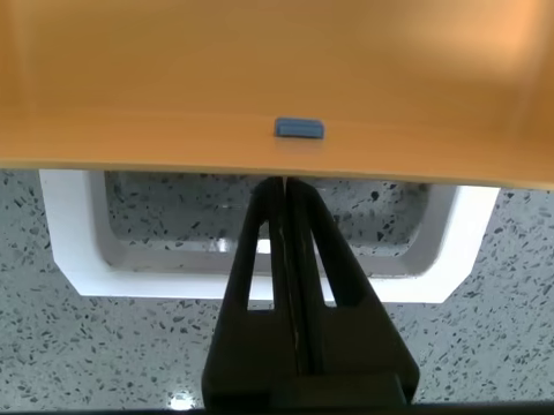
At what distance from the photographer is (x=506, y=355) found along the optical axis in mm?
203

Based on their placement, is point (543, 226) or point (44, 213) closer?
point (44, 213)

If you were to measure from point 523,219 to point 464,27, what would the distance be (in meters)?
0.090

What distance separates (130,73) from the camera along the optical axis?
12.3 cm

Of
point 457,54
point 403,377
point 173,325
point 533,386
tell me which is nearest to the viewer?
point 403,377

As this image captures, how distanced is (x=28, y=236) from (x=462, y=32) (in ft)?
0.612

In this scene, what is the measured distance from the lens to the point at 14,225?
0.476ft

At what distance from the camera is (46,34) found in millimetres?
118

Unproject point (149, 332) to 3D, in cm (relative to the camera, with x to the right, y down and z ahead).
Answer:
(-6.0, 5.9, 17.1)

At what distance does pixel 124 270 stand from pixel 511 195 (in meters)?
0.163

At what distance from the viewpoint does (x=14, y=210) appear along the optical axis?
5.63 inches

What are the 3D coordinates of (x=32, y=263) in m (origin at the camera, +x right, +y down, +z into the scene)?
(-0.104, 0.024, 0.152)

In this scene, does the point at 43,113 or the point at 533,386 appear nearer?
the point at 43,113

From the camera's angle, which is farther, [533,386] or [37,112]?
[533,386]

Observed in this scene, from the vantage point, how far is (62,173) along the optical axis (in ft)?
0.353

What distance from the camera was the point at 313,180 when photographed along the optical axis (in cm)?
15.4

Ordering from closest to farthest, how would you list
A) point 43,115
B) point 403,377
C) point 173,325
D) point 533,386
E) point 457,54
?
point 403,377, point 43,115, point 457,54, point 173,325, point 533,386

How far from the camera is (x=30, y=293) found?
156mm

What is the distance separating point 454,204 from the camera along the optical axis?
0.129m

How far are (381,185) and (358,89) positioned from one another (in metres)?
0.042

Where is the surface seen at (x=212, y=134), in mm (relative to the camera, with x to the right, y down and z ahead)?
(-19, -21, 107)

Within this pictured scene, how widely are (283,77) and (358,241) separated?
0.079 meters

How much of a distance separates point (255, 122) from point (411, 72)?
0.063 meters
